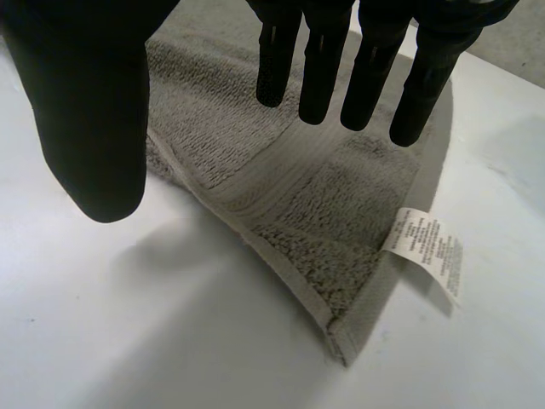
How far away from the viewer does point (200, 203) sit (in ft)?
0.64

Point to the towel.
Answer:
(281, 187)

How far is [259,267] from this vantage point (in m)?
0.18

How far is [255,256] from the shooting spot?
0.18 m

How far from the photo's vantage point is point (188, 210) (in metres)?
0.19

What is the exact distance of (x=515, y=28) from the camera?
1.703ft

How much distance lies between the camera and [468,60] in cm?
53.2

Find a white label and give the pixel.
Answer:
[424, 252]

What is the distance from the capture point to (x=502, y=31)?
53.0 cm

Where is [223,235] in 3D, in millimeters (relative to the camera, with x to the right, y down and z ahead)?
(-25, 19, 187)

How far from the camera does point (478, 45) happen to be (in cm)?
55.7
